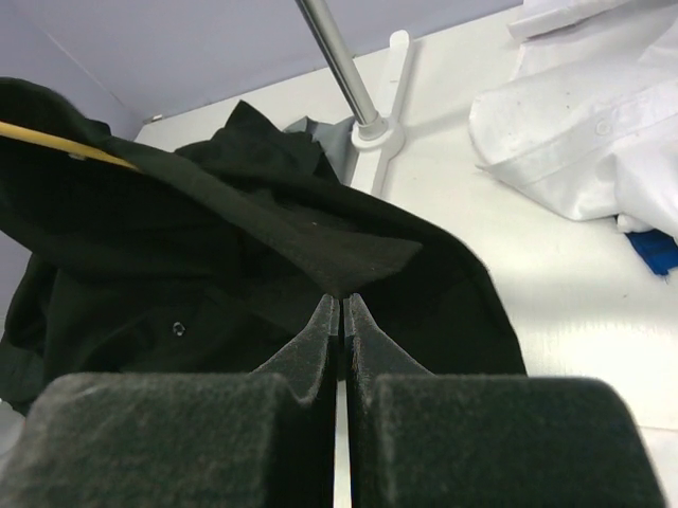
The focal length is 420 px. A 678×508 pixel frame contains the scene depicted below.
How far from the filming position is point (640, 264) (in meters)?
0.302

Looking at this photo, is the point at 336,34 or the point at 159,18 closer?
the point at 336,34

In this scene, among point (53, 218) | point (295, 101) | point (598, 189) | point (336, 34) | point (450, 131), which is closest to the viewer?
point (53, 218)

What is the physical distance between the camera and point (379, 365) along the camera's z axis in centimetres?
8.4

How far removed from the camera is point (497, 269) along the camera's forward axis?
0.351 m

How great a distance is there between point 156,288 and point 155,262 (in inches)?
1.54

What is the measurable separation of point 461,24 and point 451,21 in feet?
0.157

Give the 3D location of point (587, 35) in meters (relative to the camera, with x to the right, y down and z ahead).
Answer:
(0.246, -0.229, 0.419)

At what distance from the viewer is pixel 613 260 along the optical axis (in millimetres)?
311

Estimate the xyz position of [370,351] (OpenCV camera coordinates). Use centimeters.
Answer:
(0.5, 2.0, 9.2)

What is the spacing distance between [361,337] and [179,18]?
76.1 cm

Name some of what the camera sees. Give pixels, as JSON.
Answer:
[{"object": "hanger", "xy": [64, 144]}, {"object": "shirt", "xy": [351, 259]}]

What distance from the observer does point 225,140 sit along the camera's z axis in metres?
0.486

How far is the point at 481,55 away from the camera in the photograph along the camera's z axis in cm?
49.8

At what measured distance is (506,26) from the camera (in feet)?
1.654

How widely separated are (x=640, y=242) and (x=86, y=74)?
0.964 meters

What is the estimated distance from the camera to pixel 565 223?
0.344 m

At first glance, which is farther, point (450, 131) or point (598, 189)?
point (450, 131)
